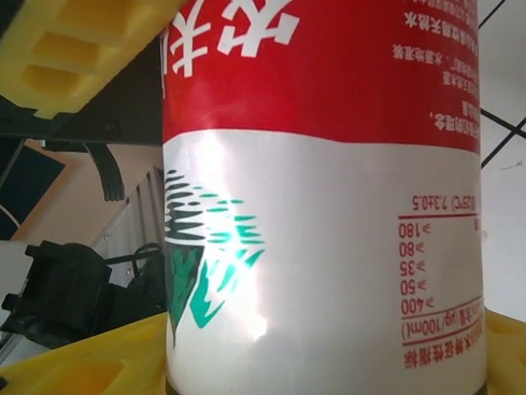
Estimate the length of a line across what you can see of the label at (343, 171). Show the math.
Physical size ≈ 4.9 cm
Edge pixels: (167, 174), (478, 169)
Size in the image = √((478 - 167)² + (174 - 169)²) = 311 px
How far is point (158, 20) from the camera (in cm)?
6.7
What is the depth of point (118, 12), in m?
0.067
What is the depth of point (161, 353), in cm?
7.3
